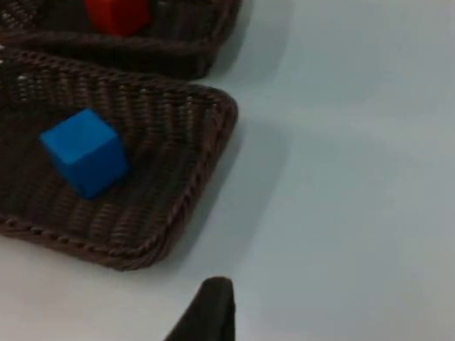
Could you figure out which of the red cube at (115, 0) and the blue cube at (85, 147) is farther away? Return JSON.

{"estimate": "red cube"}

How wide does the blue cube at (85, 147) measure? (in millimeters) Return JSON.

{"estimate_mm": 65}

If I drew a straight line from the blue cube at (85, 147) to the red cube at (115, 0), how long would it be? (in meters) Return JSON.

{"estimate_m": 0.218}

